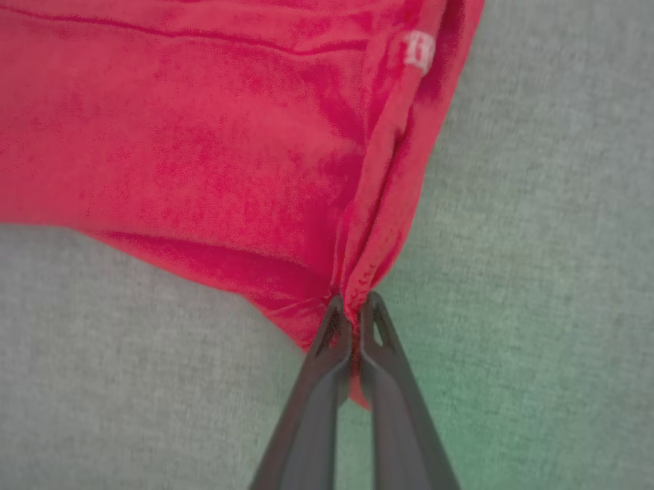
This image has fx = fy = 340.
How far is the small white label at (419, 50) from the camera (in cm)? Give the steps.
Actual size ~ 1.0 cm
Edge pixels: (419, 30), (419, 69)
Apparent size = 69 - 30 = 39 px
Depth = focal length * actual size / apparent size = 340 * 1.0 / 39 = 8.7 cm
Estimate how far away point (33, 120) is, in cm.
10.2
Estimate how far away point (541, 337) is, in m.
0.101
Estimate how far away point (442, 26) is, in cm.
9.5
